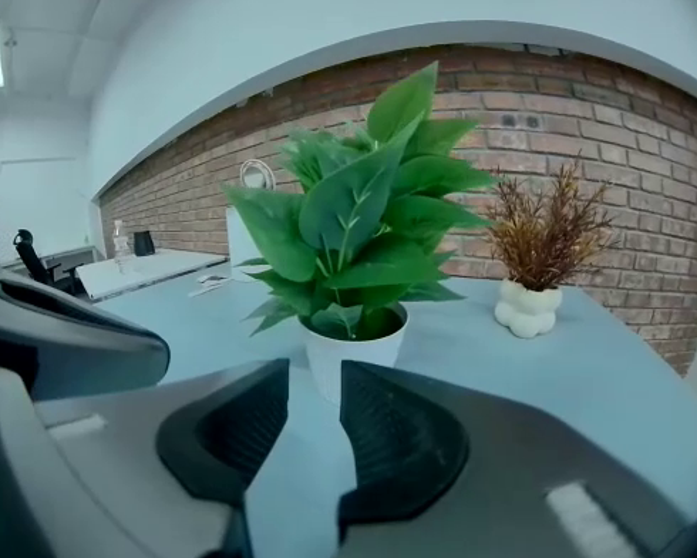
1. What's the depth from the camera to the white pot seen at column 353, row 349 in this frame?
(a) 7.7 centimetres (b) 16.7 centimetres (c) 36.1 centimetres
b
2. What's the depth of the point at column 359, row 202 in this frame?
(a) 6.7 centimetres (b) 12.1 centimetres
b
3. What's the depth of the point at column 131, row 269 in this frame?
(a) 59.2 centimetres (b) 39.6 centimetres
a
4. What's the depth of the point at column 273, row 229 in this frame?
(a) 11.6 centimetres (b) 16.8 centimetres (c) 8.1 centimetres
a
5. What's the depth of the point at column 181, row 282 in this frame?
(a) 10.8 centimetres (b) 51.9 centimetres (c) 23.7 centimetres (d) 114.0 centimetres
b
